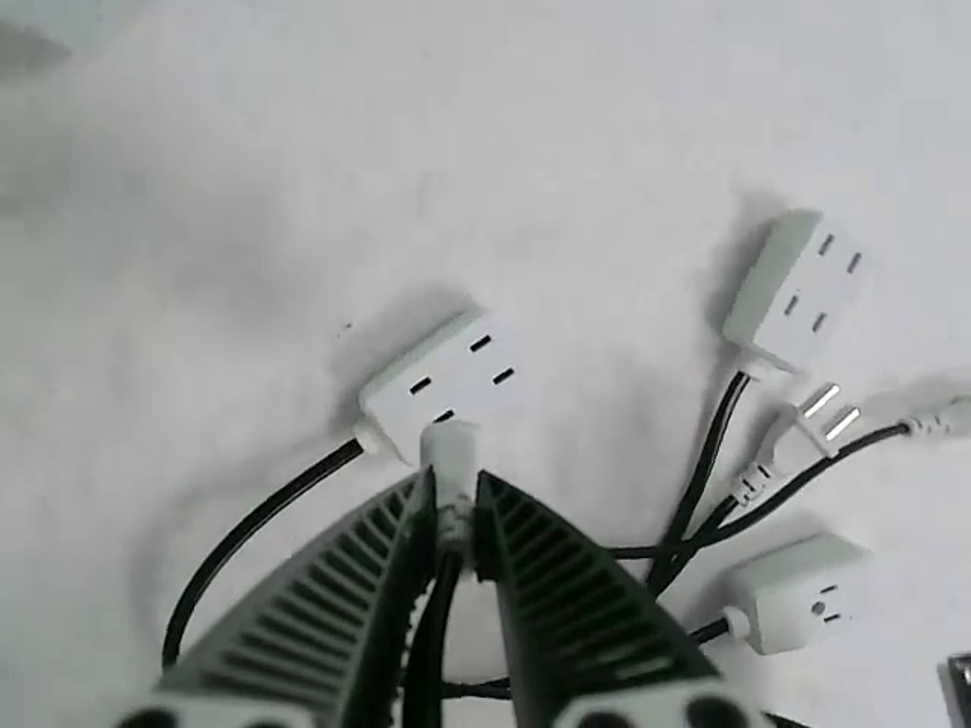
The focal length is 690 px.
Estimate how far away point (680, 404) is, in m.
0.232
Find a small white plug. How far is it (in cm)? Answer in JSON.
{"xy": [807, 433], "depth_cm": 24.1}
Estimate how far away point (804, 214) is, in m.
0.215
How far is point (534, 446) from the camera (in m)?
0.227
